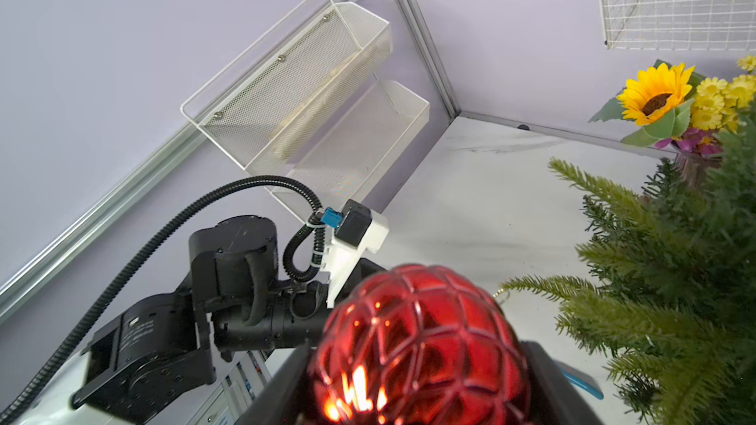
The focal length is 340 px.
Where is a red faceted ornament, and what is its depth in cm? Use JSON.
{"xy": [417, 370], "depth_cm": 7.0}
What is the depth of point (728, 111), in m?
0.33
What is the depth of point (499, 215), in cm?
66.7
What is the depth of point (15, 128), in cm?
40.7
